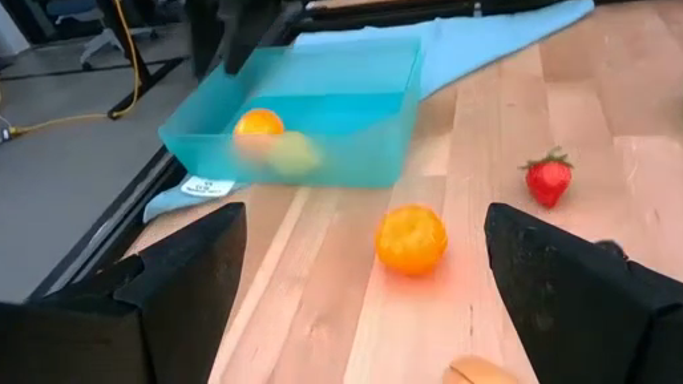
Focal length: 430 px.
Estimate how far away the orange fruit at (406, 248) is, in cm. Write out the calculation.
True size ≈ 4.8 cm
Opposite edges: (396, 270), (427, 208)
Size in the image = √((427 - 396)² + (270 - 208)²) = 69 px
Distance = focal length × true size / size in the image = 430 × 4.8 / 69 = 29.9 cm
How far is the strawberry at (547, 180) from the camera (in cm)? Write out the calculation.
True size ≈ 3.5 cm
Opposite edges: (529, 190), (571, 168)
Size in the image = √((571 - 529)² + (190 - 168)²) = 47 px
Distance = focal length × true size / size in the image = 430 × 3.5 / 47 = 32.0 cm
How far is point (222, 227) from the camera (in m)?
0.09
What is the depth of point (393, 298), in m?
0.30
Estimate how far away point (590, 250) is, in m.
0.08
